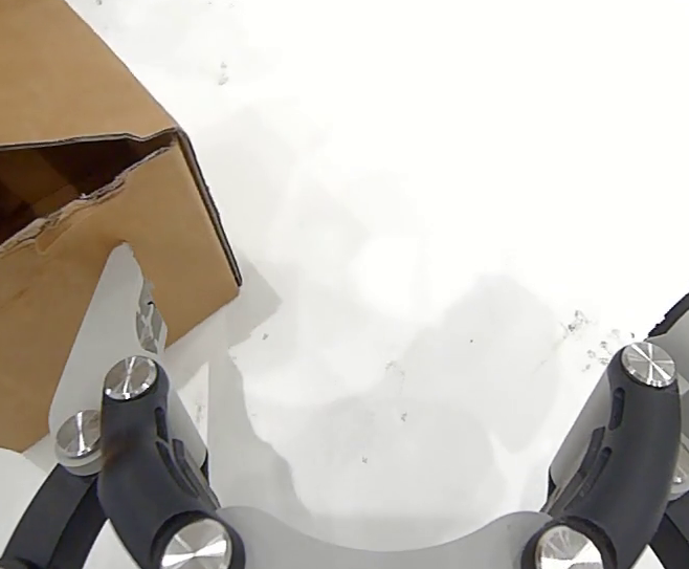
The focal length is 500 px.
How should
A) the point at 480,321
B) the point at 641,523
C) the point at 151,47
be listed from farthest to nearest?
the point at 151,47
the point at 480,321
the point at 641,523

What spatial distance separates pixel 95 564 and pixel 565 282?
0.549 ft

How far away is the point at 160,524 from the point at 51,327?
0.067 metres

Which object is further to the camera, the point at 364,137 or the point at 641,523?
the point at 364,137

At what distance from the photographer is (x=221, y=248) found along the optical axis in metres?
0.151

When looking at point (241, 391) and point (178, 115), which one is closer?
point (241, 391)

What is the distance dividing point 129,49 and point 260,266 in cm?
13.0

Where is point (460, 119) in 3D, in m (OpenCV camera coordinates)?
(0.047, -0.070, 0.213)

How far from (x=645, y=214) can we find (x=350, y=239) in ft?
0.400

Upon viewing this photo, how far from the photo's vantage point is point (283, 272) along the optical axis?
18.7 centimetres

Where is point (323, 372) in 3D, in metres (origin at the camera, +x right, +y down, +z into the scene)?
(-0.009, 0.030, 0.173)

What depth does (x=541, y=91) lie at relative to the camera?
0.718ft

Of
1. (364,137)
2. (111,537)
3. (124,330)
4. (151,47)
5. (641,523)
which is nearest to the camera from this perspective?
(641,523)

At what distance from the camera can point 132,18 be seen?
0.240 metres

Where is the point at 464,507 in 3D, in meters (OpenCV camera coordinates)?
(0.034, 0.068, 0.156)

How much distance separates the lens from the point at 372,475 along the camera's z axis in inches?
6.32

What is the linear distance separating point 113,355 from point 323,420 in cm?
8.2

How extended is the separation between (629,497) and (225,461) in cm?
12.6

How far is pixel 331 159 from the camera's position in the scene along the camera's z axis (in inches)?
8.10

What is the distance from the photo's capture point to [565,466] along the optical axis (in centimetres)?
8.7

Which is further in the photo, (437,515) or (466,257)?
(466,257)

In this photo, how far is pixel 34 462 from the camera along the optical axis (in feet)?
0.541

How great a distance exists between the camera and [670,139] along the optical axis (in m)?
0.207
